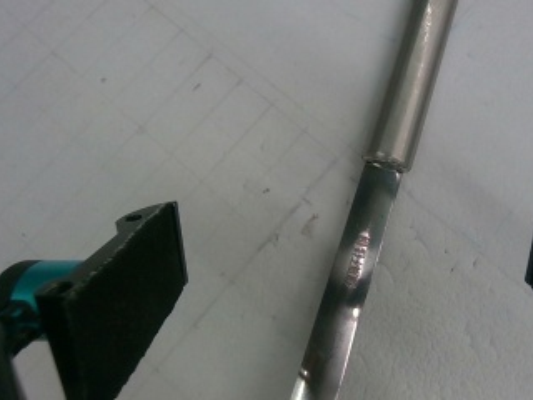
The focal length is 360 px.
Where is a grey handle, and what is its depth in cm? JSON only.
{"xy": [390, 149], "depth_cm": 14.9}
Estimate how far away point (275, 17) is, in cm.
17.3
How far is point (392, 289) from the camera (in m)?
0.155
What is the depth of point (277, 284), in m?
0.155
